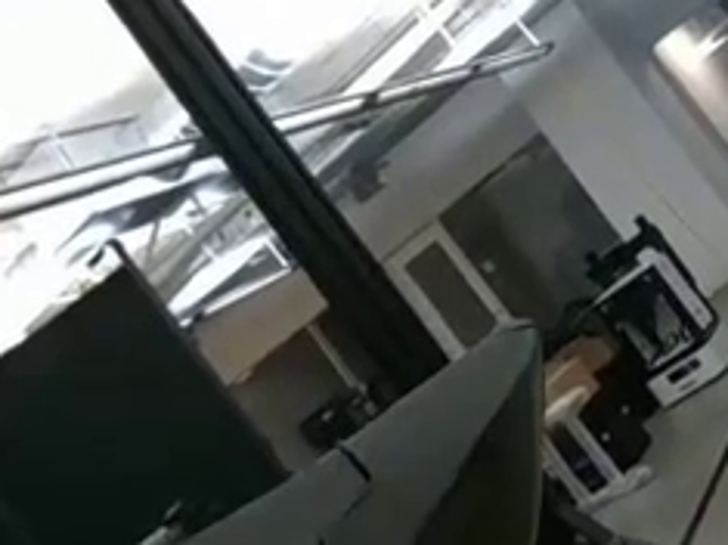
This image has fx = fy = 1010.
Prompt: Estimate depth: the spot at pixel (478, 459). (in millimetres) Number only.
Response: 77

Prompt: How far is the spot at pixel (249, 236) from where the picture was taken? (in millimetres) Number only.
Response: 5476

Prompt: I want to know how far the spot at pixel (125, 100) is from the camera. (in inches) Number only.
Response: 180.7

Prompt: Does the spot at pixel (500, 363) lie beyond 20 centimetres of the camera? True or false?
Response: false

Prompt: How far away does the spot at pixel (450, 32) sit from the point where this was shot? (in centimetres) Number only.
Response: 558.9

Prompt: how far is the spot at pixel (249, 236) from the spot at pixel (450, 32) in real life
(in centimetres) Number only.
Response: 155.0

